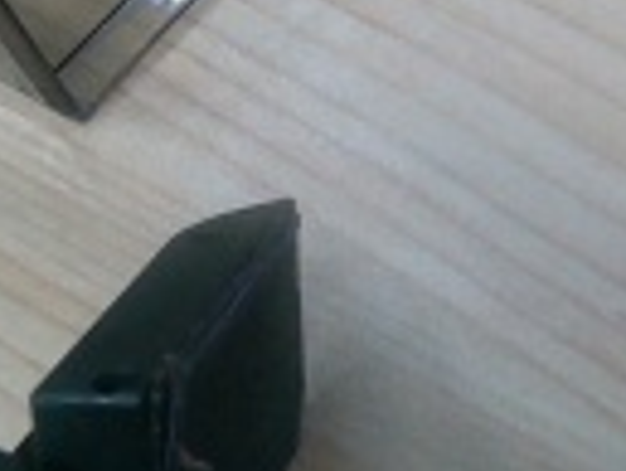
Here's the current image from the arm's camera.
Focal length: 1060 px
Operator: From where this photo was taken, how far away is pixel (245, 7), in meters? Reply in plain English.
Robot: Pixel (245, 7) sits 0.137 meters from the camera.
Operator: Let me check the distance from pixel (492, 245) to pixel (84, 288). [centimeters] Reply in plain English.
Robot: Pixel (84, 288) lies at a distance from pixel (492, 245) of about 4.4 centimeters.
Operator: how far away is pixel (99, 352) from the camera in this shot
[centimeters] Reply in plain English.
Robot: From the lens, pixel (99, 352) is about 7.0 centimeters away.
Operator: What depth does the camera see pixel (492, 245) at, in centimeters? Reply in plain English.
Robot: From where the picture was taken, pixel (492, 245) is about 11.5 centimeters away.
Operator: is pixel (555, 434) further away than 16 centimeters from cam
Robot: No
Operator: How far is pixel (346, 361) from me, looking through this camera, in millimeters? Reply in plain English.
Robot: The estimated depth of pixel (346, 361) from the camera is 111 millimeters.
